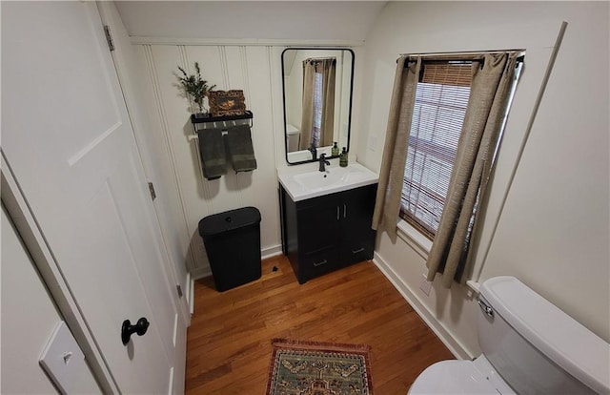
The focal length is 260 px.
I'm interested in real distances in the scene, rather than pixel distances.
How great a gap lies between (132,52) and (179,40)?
0.86 ft

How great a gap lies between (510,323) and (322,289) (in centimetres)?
130

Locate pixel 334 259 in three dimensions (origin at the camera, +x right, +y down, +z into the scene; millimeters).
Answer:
(245, 519, 2209)

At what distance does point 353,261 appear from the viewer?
2.32m

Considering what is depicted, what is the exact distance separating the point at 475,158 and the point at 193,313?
2.04 metres

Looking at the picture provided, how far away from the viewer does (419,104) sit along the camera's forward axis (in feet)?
5.30

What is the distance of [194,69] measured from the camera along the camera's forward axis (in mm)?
1635

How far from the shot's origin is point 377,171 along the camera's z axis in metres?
2.08

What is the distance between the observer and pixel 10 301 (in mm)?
425

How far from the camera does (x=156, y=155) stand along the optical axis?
1686 mm

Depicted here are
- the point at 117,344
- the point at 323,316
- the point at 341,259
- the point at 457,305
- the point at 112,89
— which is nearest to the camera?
the point at 117,344

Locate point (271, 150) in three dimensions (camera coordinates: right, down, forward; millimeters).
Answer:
(-265, -369, 2047)

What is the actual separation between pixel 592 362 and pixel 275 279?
1.82m

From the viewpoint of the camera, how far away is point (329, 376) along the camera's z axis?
1.54m

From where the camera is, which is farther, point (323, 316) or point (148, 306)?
point (323, 316)

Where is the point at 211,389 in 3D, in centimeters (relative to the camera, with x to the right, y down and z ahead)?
(-53, 109, 148)

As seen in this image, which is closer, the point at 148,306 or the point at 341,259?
the point at 148,306

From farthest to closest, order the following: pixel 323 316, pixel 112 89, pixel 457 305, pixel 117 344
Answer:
1. pixel 323 316
2. pixel 457 305
3. pixel 112 89
4. pixel 117 344

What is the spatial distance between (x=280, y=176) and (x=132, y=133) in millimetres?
1086

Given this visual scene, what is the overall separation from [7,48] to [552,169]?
162cm

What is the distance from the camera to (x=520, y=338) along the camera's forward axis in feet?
3.33

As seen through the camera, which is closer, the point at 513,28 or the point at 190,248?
the point at 513,28

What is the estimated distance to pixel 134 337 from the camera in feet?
2.94
